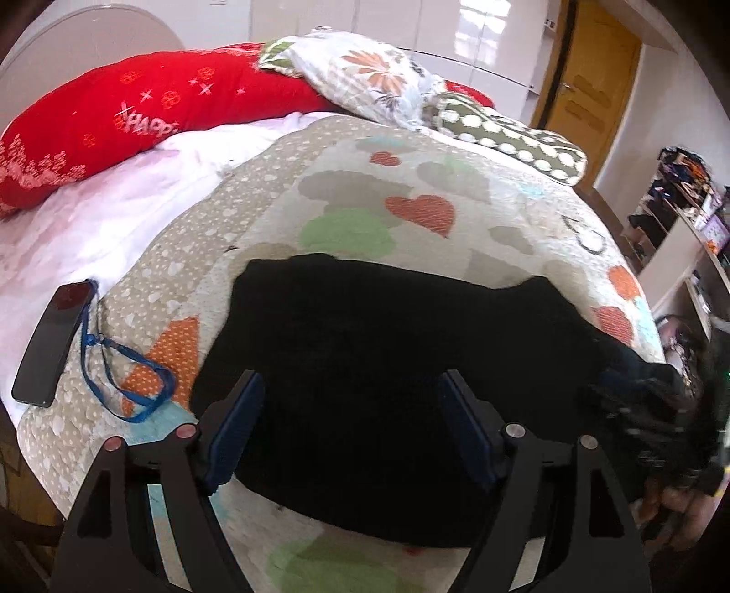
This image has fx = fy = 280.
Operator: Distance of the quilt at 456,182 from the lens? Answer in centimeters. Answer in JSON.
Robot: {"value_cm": 38.6}
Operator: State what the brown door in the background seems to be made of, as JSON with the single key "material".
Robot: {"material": "wood"}
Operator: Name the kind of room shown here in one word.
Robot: Bedroom
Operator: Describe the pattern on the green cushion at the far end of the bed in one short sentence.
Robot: It has rows of white oval spots on a green background.
